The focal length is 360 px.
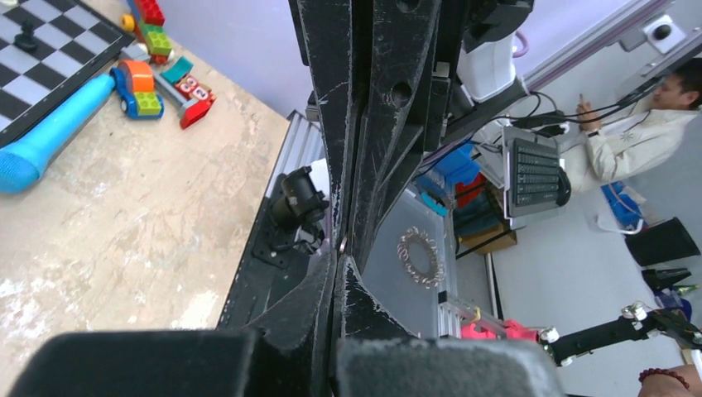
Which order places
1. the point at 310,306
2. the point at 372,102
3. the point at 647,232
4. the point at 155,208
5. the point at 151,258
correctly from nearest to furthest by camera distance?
1. the point at 310,306
2. the point at 372,102
3. the point at 151,258
4. the point at 155,208
5. the point at 647,232

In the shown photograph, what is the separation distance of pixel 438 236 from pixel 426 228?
0.173ft

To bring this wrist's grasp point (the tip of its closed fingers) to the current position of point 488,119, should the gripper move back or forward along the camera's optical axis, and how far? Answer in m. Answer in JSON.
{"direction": "forward", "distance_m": 0.327}

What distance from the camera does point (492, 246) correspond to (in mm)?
2750

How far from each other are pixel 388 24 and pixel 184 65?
67.6 cm

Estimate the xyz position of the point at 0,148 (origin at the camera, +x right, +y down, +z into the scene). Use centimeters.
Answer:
(-43.3, -6.5, 42.9)

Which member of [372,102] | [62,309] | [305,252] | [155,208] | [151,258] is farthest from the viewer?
[305,252]

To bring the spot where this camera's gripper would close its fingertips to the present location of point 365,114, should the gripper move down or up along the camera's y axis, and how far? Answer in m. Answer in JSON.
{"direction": "up", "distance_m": 0.060}

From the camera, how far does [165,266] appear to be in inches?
20.28

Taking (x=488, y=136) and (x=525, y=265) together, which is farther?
(x=525, y=265)

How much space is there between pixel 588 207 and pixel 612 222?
0.673 feet

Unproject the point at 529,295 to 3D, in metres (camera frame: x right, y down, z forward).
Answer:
(1.247, 0.680, 2.552)

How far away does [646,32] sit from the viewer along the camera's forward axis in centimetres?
61.2

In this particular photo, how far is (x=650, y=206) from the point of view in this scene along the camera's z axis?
2.551 metres

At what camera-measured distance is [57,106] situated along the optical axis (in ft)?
1.621

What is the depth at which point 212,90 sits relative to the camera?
72.6cm

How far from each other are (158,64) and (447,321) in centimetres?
84.7

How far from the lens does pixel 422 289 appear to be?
0.882 metres

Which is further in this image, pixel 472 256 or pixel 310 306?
pixel 472 256

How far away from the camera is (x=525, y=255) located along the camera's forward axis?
274.0cm

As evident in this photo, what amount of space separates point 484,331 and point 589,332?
0.252 meters

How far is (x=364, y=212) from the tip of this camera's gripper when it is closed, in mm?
23

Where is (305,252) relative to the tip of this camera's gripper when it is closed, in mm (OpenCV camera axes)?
(-92, 75, 542)

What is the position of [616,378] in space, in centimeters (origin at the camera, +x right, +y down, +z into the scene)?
(144.4, 98.4, 195.5)

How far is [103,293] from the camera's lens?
1.477ft

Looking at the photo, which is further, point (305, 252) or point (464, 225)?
point (464, 225)

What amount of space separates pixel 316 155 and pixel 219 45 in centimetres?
30.8
